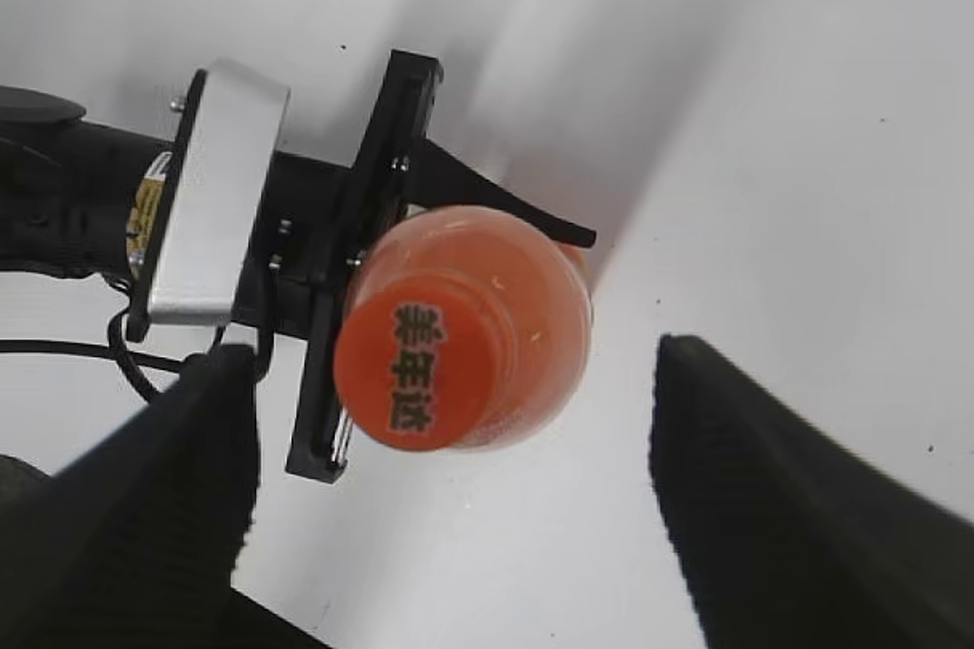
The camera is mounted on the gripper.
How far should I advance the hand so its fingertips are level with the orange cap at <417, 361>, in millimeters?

Around 11 mm to go.

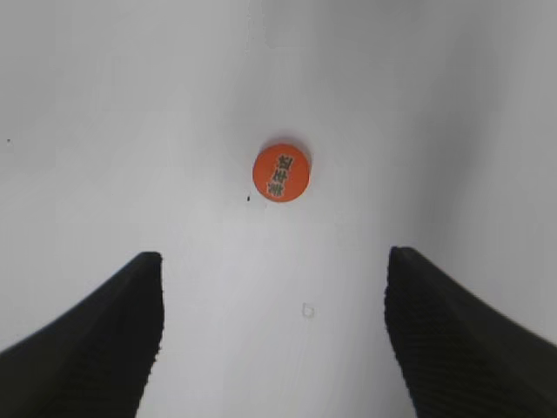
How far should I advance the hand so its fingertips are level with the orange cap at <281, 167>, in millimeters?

Around 91 mm to go.

